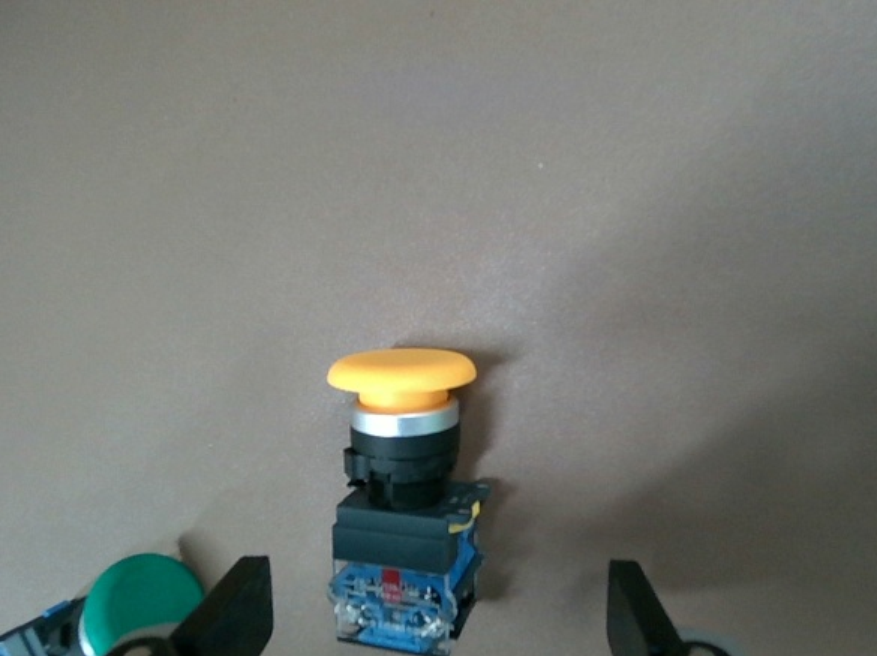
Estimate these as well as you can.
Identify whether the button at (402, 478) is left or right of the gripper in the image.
Left, judging by the image.
